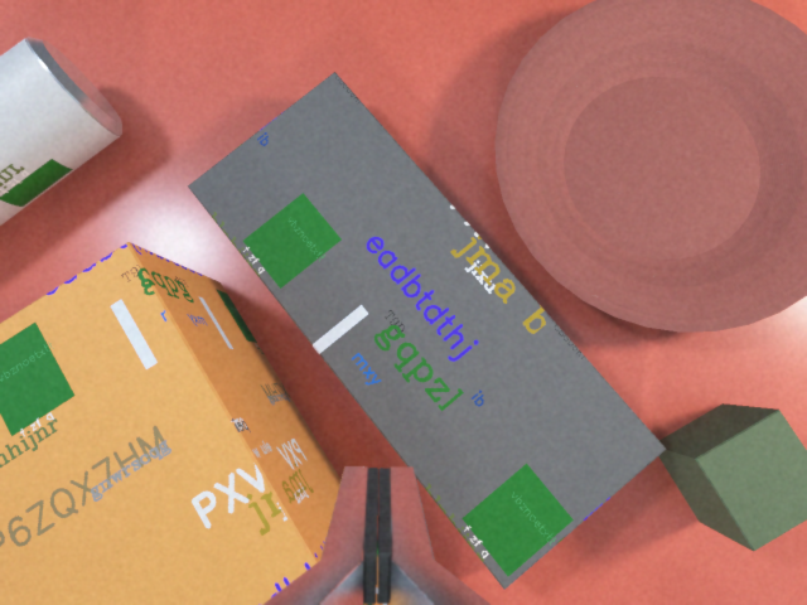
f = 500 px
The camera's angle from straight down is 8°.
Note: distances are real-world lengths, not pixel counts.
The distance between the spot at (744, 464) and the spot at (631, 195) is 13cm.
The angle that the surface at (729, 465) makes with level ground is 0°.
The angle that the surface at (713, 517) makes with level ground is 90°.
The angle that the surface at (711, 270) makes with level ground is 25°.
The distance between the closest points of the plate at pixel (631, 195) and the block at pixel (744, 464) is 3cm.
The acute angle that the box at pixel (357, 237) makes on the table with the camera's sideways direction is 51°.
